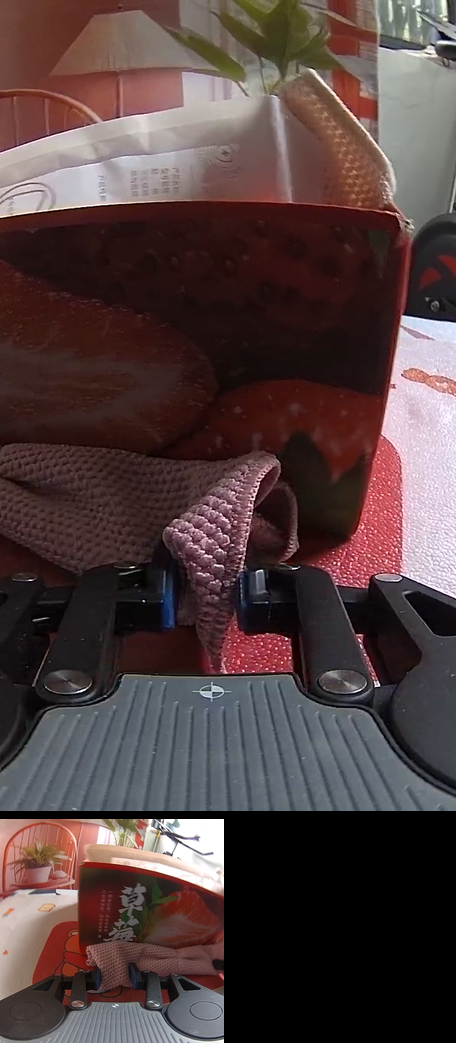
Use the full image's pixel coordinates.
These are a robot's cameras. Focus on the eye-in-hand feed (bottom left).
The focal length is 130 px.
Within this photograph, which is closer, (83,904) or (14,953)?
(83,904)

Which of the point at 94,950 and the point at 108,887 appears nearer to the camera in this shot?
the point at 108,887

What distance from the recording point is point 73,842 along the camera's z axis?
0.56 meters

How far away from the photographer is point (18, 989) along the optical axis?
0.415 ft

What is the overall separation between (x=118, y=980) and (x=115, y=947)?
42 millimetres

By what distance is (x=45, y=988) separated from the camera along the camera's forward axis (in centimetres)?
7.5

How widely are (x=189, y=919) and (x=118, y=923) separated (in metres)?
0.11

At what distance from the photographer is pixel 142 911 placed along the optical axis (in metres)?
0.15

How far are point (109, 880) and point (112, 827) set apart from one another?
2.517 ft

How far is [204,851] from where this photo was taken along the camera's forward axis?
2.646 feet

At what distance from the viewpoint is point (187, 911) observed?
0.507 ft

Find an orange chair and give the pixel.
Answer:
[14,853]

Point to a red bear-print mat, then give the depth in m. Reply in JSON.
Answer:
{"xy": [54, 950], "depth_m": 0.198}

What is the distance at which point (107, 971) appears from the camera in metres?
0.14

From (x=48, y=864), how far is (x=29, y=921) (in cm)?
48.0

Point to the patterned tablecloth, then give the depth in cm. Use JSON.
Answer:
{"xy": [14, 926], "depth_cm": 23.1}

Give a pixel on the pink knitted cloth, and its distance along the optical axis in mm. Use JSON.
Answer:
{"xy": [161, 957], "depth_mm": 178}

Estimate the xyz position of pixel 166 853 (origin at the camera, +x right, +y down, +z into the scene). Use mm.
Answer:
(481, -704, 925)

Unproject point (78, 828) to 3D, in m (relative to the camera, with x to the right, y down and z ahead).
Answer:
(-0.189, -0.566, 0.521)

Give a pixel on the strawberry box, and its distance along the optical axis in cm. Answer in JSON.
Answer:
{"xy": [152, 908], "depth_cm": 15.0}

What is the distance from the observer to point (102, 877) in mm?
124

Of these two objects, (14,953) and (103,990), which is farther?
(14,953)

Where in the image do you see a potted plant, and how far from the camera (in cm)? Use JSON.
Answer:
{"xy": [37, 867], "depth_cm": 53.1}
